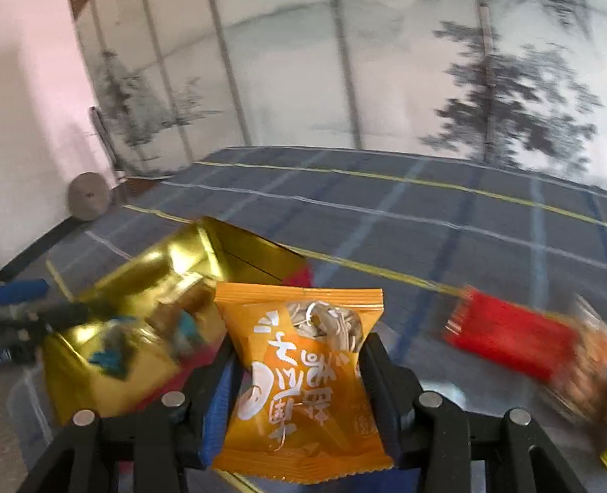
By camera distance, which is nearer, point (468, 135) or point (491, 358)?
point (491, 358)

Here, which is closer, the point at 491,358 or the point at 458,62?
the point at 491,358

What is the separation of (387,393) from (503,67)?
0.979 meters

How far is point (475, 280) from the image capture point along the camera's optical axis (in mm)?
261

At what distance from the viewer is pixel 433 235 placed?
1.084ft

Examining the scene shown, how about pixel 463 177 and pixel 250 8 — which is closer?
pixel 463 177

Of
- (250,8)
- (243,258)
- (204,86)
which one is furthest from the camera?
(204,86)

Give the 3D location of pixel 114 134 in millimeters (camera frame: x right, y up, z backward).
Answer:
(-1404, 850, -1921)

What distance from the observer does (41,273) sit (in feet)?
1.453

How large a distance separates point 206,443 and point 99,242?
558 millimetres

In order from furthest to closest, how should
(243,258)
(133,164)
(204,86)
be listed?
(133,164), (204,86), (243,258)

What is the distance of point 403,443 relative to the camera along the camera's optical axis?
0.208ft

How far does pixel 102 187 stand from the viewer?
8.350 ft

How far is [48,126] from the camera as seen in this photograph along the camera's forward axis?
2023 mm

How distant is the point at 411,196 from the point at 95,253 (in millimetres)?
517

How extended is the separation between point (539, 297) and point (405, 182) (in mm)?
277

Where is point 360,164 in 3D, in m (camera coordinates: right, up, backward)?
(0.102, 0.147, -0.544)

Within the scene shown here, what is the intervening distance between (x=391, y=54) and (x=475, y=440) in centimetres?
106.1

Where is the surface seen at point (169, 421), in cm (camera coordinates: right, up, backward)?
(-3.3, -4.3, -6.3)

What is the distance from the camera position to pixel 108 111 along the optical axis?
5.855 ft

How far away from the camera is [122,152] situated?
199.4 cm

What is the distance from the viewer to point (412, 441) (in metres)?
0.064

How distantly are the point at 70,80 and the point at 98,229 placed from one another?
9.285ft
